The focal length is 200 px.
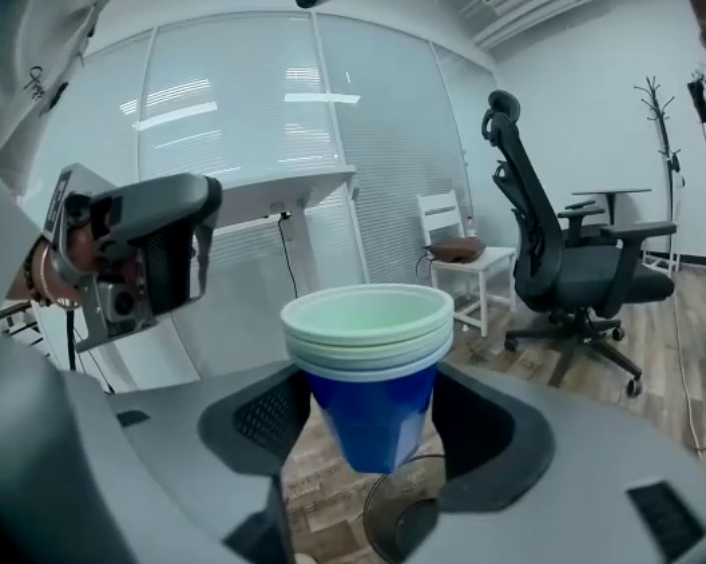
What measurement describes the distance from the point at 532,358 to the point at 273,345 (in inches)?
51.32

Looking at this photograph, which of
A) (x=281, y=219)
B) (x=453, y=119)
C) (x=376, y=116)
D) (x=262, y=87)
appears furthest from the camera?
(x=453, y=119)

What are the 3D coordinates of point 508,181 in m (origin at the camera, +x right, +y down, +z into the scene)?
(1.071, -0.684, 1.055)

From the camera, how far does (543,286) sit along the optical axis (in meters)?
0.47

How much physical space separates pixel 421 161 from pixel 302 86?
89.7 centimetres

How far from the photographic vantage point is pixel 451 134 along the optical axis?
4.070 feet

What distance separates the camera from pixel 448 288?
149.4cm

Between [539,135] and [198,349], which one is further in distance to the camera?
[539,135]

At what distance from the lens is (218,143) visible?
30.92 inches

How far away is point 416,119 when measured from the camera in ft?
3.66

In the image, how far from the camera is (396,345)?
0.07 metres

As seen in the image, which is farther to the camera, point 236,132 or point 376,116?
point 376,116

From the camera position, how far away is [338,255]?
1130mm

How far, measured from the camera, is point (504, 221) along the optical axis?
1.65 metres

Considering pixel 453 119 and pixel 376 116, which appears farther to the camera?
pixel 453 119

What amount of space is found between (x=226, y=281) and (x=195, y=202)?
99.4cm

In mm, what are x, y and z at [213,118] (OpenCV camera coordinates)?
(-742, -808, 738)

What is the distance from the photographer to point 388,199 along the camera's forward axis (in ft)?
3.79

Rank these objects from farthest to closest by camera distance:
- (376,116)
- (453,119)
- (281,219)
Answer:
(453,119), (376,116), (281,219)

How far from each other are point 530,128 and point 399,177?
1983 mm

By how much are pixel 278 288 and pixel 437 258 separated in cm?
88.7

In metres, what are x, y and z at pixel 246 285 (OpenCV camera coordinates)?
(-0.539, 0.024, 0.979)

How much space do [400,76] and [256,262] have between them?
1597 mm
